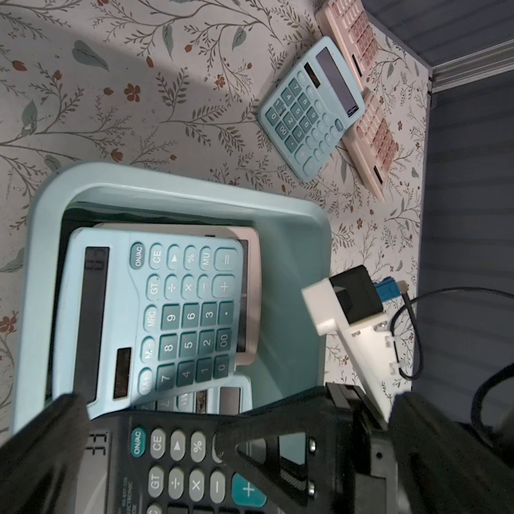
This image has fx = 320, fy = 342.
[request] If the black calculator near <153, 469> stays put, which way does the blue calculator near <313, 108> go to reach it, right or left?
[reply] left
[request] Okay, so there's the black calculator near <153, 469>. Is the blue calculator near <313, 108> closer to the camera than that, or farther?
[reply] farther
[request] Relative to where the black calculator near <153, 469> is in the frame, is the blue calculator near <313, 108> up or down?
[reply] up
